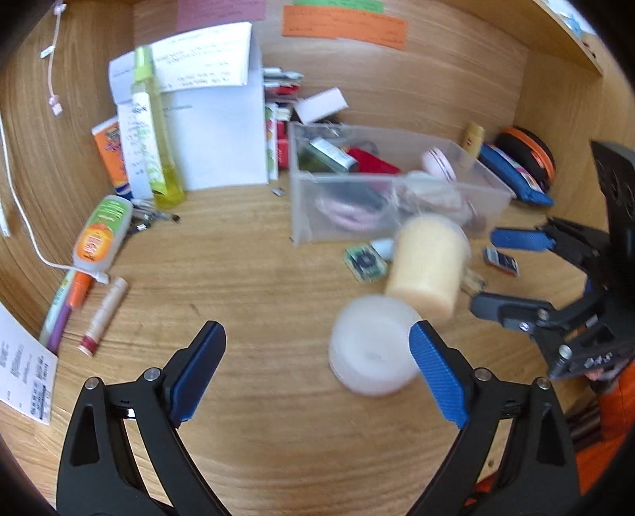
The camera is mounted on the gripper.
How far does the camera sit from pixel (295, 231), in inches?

8.7 in

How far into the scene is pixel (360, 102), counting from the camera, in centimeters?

33.9 cm

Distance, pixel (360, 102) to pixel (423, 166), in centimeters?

15.8 cm

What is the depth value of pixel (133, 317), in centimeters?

16.5 cm

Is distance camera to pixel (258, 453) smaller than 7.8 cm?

no

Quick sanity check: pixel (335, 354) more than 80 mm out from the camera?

yes

